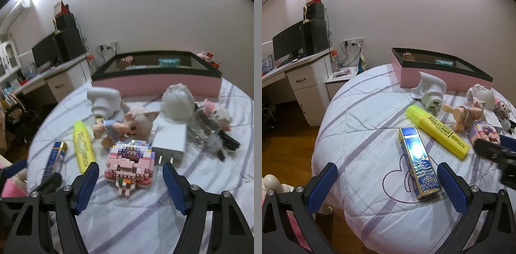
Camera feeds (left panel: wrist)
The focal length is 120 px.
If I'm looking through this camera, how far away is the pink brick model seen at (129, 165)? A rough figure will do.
approximately 11 centimeters
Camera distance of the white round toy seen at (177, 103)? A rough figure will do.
approximately 14 centimeters
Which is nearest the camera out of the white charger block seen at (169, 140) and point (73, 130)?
the white charger block seen at (169, 140)
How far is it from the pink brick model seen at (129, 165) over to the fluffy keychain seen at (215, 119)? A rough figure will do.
approximately 12 centimeters
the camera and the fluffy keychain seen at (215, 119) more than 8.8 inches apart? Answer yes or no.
no
